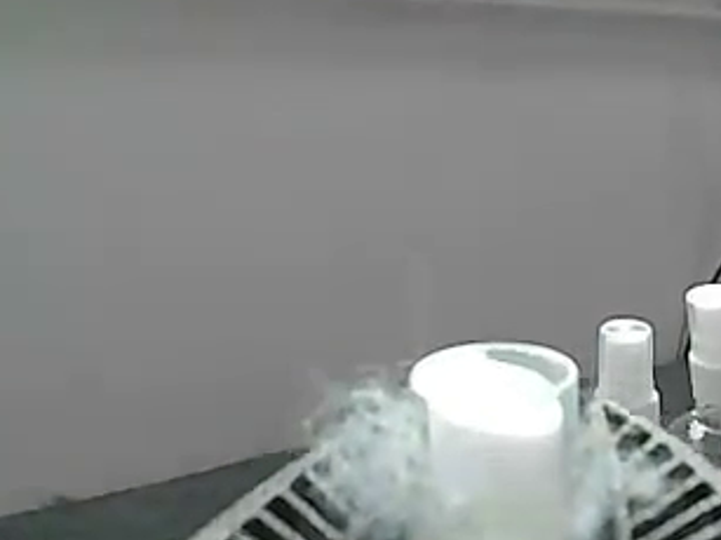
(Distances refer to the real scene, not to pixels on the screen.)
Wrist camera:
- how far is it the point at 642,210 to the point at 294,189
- 9.8 in
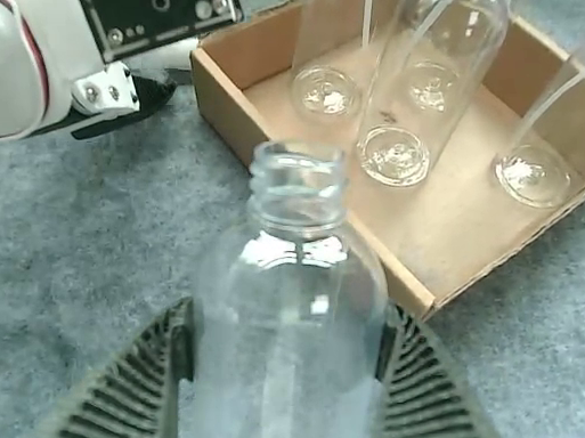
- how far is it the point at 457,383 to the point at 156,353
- 2.4 in
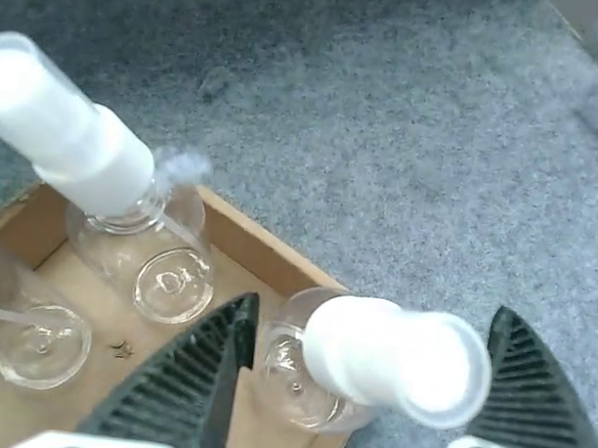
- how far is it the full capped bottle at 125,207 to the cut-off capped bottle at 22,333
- 5.2 in
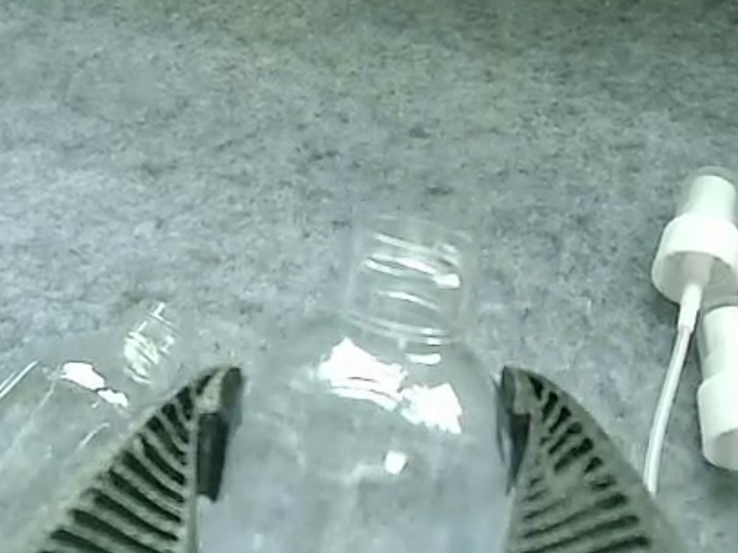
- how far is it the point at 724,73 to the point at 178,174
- 7.9 in
